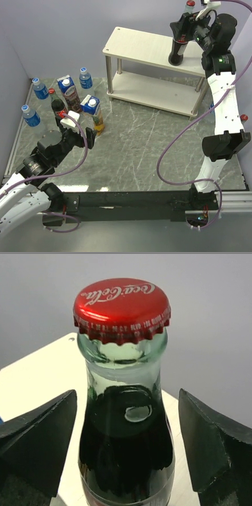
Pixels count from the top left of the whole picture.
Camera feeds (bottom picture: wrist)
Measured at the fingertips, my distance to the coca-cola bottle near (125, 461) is 0.053 metres.
